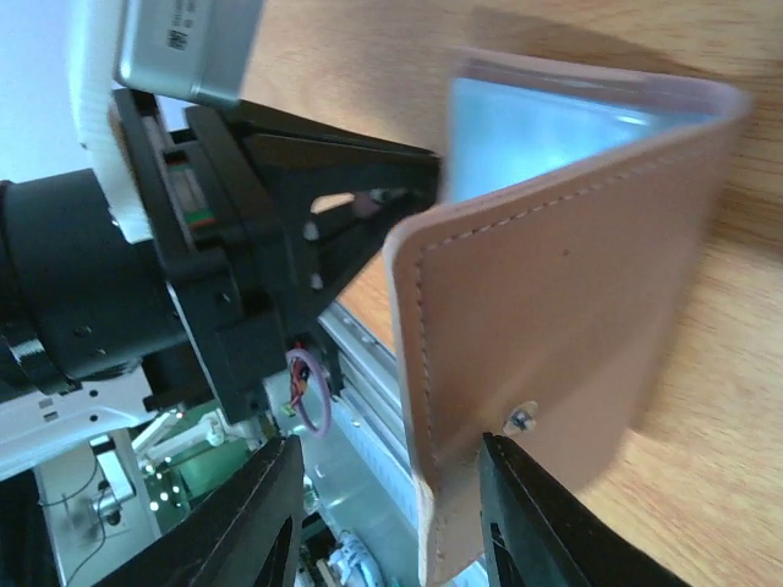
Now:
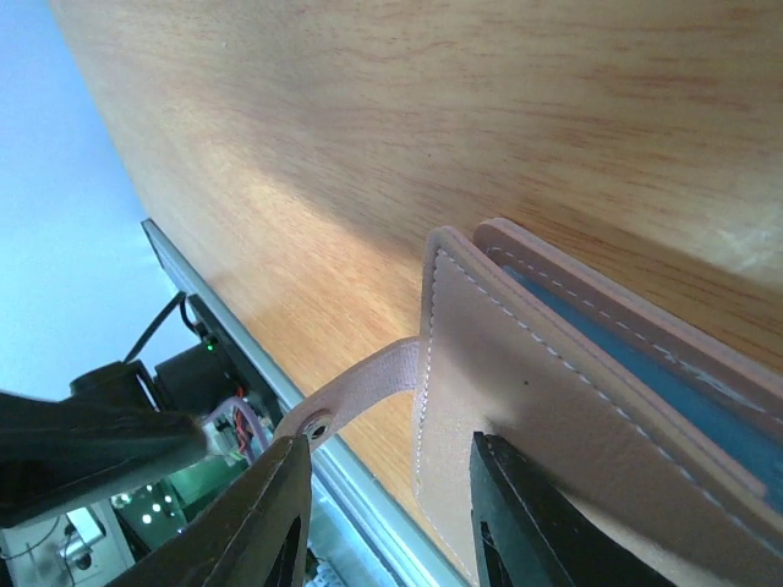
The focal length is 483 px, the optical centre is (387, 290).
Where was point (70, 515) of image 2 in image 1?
[105, 471]
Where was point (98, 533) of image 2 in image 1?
[129, 492]
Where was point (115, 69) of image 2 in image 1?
hidden
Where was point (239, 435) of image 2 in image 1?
[294, 388]
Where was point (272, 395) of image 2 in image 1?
[334, 347]
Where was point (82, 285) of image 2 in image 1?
hidden
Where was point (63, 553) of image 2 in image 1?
[96, 506]
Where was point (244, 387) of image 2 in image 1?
[302, 342]
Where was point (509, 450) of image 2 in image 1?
on the gripper
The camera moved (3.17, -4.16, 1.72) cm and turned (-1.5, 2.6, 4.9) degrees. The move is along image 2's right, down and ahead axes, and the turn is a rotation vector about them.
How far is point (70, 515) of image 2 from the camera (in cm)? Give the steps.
In image 1: (105, 471)
Lens distortion: small
Corrected for the turn = (105, 471) rotated by (1.5, -2.6, -4.9) degrees = (94, 486)
Disparity in y = 486 − 515 = -29 px
Pixels from centre = 486 − 290 = 196 px
Depth = (focal length × move down − pixels from centre × move ahead) ÷ disparity = (483 × (-4.16) − 196 × 1.72) ÷ (-29) = (-2009.28 − 337.12) ÷ (-29) = -2346.4 ÷ (-29) = 80.9 cm
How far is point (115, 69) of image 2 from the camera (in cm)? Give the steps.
In image 1: hidden, so can't triangulate
Depth ≈ 33.0 cm
